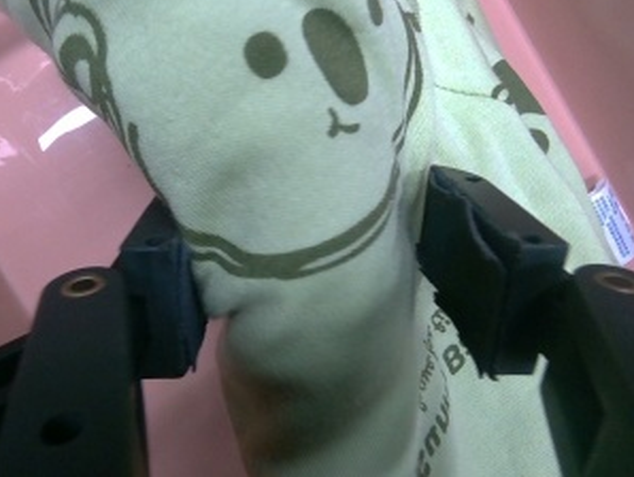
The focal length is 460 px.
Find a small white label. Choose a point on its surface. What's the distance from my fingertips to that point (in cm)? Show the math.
Where the fingertips would meet: at (330, 229), depth ≈ 11.2 cm
Small white label: at (618, 222), depth ≈ 14.5 cm
Forward = object depth - fingertip depth = 14.5 - 11.2 = 3.3 cm
Right of the fingertips ≈ 9.4 cm
Down from the fingertips ≈ -0.2 cm
Total distance = √(forward² + right² + down²) = √(3.3² + 9.4² + (-0.2)²) = 10.0 cm
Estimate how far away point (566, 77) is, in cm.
14.4
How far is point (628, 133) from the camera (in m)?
0.137
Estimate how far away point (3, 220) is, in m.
0.134
